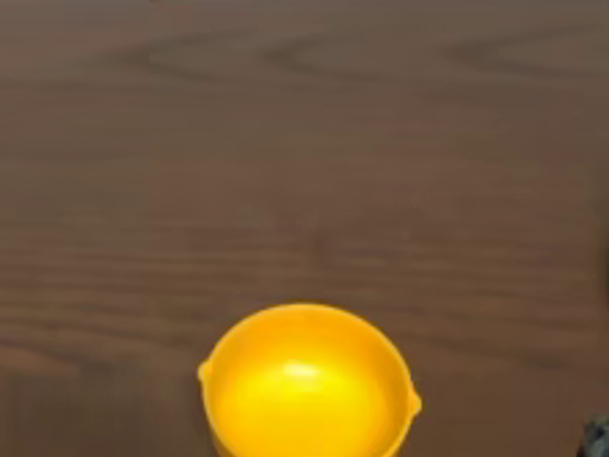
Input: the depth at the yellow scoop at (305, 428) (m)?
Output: Roughly 0.291 m.
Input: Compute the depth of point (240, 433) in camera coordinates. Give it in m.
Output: I'd estimate 0.286 m.
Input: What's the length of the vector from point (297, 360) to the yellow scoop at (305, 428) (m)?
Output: approx 0.022 m
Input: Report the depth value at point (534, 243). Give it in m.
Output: It's about 0.390 m away.
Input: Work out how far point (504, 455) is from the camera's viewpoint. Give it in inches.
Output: Depth: 11.9 in.
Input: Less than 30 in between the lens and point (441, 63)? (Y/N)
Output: Y
